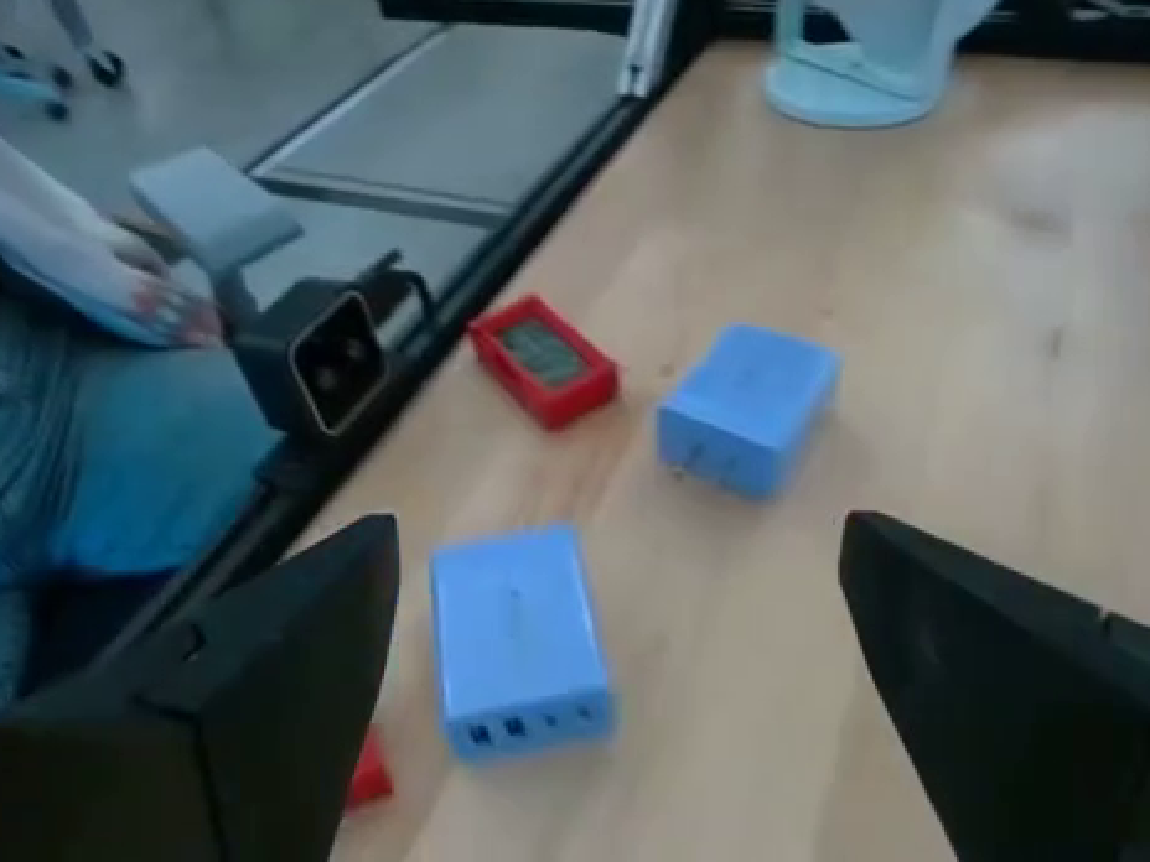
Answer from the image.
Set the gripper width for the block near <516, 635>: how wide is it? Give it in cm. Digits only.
4.4

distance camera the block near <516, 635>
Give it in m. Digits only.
0.220

